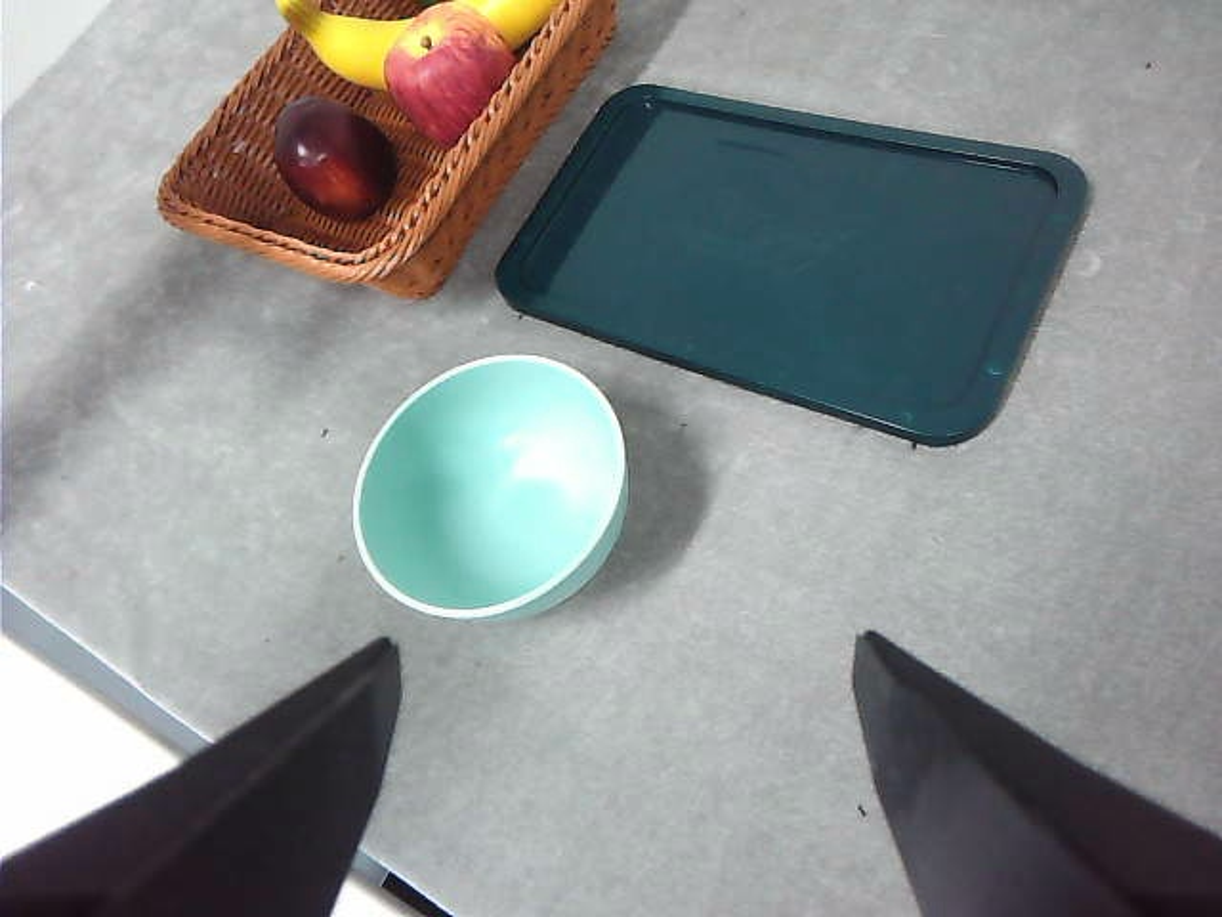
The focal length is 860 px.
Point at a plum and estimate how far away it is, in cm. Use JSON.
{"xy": [335, 157], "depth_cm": 48.4}
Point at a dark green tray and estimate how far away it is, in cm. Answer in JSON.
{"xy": [793, 251], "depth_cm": 43.3}
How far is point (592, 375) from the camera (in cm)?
43.8
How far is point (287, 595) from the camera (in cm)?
42.5
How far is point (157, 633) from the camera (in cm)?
43.4
